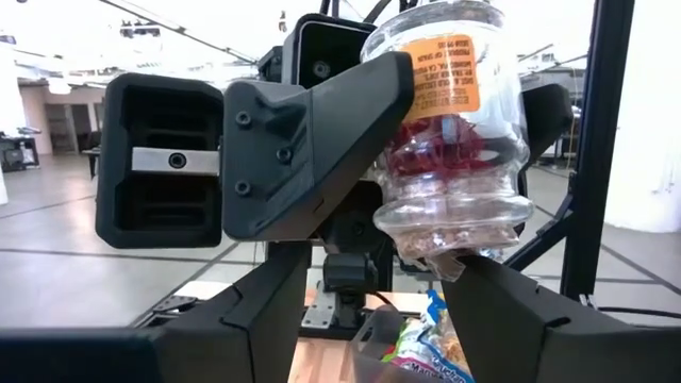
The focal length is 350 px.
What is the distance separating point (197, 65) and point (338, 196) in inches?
215.65

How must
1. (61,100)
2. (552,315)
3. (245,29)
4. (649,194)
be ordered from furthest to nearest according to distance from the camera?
(61,100), (245,29), (649,194), (552,315)

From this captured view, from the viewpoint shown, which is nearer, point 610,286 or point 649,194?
point 610,286

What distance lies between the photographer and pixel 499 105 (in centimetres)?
7.9

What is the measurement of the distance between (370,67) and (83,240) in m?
4.854

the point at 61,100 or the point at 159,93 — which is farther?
the point at 61,100

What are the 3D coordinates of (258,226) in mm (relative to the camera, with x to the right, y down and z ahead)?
(-28, 10, 113)

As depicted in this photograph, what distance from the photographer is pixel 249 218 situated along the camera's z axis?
4.52 inches

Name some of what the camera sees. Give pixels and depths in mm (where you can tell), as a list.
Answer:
- colourful snack bag (422, 349): 410 mm
- clear spice jar (452, 138)
- wooden table (318, 356): 566 mm

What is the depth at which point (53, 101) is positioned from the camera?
5274 mm

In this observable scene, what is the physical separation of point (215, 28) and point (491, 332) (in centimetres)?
537.4

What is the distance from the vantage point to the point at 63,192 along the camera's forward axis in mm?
5186

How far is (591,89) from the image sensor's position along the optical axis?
0.459 meters

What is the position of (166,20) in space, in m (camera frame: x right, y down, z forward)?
(-2.414, -2.370, 4.649)

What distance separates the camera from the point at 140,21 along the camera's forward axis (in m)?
4.711

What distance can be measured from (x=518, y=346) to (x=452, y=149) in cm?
4.2

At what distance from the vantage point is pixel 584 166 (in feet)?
1.628

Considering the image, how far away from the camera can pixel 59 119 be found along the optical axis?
5.343 metres
